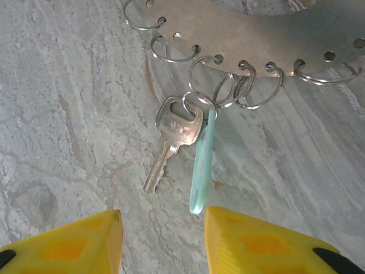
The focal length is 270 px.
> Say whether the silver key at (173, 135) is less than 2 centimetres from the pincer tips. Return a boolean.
False
